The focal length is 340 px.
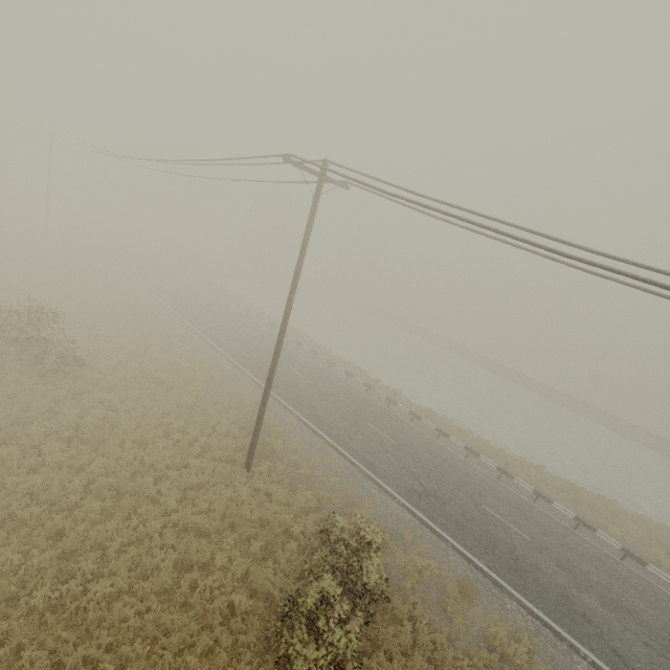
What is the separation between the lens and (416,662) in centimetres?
931

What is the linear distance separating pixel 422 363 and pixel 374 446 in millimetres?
24905

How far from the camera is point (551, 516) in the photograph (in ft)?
58.1

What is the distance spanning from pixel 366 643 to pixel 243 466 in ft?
24.8

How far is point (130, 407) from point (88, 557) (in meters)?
7.58

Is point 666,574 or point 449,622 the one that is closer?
point 449,622

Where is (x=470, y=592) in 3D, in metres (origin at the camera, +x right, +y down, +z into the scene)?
(4.57, 8.66, 11.29)

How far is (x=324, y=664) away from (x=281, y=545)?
4.37m

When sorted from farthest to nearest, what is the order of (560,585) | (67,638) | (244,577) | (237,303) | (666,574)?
(237,303) > (666,574) > (560,585) > (244,577) > (67,638)

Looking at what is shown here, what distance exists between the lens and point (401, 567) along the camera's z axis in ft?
39.6

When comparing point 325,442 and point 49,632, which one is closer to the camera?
point 49,632

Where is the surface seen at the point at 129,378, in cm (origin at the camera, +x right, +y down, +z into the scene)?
(-1091, 230, 1777)

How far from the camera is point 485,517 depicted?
15727 mm

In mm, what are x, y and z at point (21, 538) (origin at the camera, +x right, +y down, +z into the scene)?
(-8577, 5570, 9164)

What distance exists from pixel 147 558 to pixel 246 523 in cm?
295

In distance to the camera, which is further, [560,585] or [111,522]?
[560,585]

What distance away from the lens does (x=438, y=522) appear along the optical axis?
47.8 ft

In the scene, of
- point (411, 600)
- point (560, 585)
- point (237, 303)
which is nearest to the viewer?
point (411, 600)

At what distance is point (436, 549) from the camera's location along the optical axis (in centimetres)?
1338

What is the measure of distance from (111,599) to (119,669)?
1.65 m

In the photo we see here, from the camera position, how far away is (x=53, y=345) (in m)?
15.3

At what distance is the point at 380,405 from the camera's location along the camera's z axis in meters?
24.0
